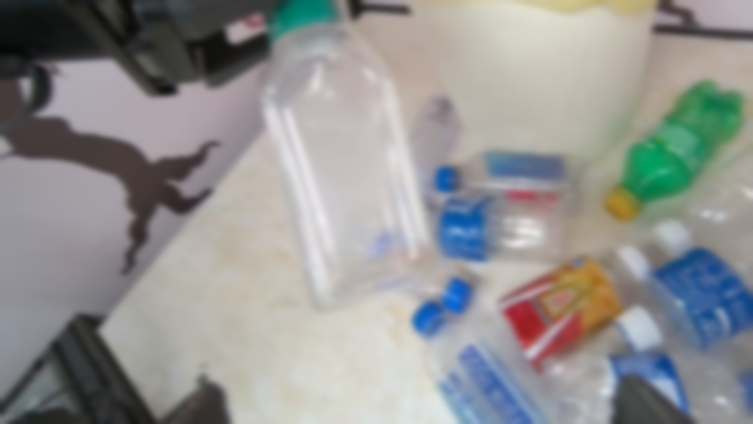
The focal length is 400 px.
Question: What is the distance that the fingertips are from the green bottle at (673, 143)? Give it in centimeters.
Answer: 38.0 centimetres

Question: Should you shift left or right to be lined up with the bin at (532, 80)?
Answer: right

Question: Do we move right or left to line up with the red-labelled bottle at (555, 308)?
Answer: right

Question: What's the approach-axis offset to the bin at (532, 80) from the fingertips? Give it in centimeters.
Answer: 29.5 centimetres

